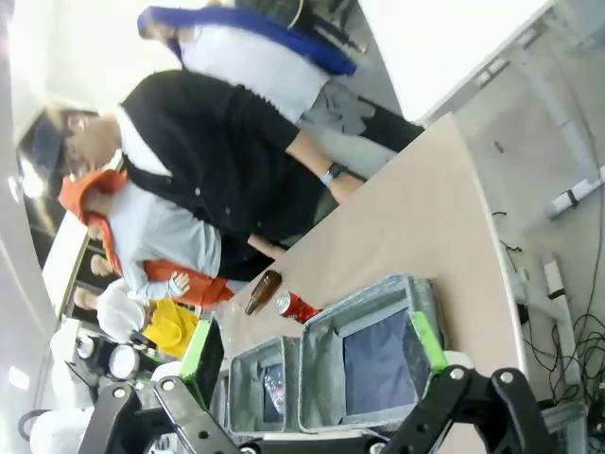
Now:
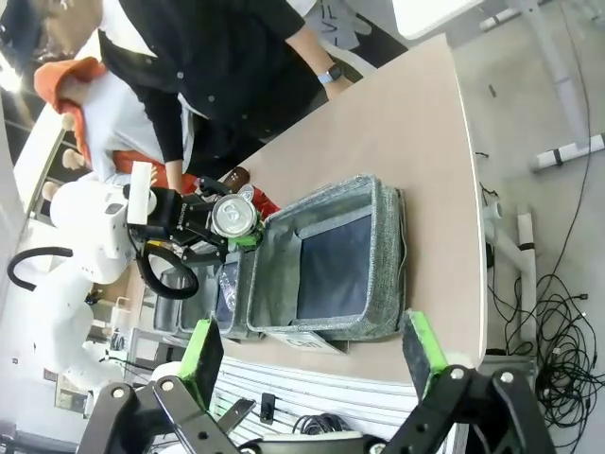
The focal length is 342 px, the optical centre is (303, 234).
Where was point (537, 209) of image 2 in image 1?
[561, 254]
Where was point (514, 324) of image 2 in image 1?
[558, 372]
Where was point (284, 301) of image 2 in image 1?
[332, 400]
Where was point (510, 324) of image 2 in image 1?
[554, 373]
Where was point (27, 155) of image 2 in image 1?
[53, 259]
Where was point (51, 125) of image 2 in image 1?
[75, 230]
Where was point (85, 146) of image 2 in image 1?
[114, 256]
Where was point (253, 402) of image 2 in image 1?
out of view
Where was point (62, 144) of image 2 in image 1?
[89, 249]
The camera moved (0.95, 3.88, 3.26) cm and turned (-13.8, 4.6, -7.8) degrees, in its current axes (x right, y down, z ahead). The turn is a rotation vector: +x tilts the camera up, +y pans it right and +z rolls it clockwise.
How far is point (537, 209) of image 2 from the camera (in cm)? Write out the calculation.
Match in image 1: (561, 254)
Lens distortion: too large to triangulate
Depth ≈ 105.0 cm
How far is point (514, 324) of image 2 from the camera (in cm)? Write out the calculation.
Match in image 1: (558, 372)
Lens distortion: too large to triangulate
Depth ≈ 97.0 cm
